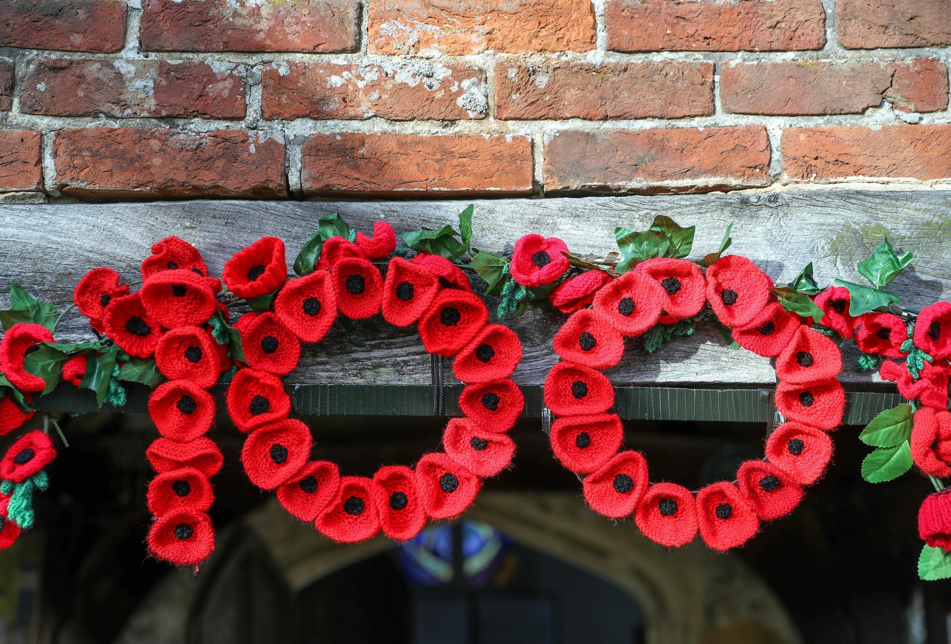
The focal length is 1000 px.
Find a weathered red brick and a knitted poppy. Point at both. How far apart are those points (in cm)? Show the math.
Weathered red brick: pixel (417, 164), depth ≈ 96.9 cm
Knitted poppy: pixel (185, 456), depth ≈ 91.0 cm
Difference in the image plane ≈ 34.4 cm
Depth difference = 96.9 - 91.0 = 5.9 cm
Straight-line distance = sqrt(difference in the image plane^2 + depth difference^2) = sqrt(34.4^2 + 5.9^2) = 34.9 cm
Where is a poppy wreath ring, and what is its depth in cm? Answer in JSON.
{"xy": [756, 335], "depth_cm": 92.6}
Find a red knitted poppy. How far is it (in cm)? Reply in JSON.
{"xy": [398, 502], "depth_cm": 93.9}
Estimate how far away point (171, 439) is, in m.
0.915
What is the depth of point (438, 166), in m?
0.969
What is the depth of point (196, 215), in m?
0.961
